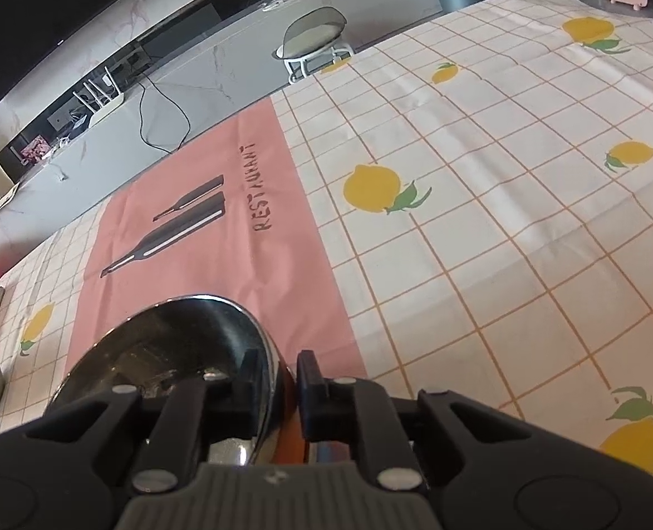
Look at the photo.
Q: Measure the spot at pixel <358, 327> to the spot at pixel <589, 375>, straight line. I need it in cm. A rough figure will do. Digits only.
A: 15
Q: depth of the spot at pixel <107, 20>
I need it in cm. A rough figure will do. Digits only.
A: 144
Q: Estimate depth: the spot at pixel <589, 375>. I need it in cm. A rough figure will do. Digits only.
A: 19
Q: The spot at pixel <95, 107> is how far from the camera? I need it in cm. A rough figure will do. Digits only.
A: 162
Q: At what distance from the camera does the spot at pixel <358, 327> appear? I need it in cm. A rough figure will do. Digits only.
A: 27
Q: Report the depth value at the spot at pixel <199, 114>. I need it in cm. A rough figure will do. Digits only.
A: 164
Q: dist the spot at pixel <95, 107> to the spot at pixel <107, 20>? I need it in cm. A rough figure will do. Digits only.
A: 42
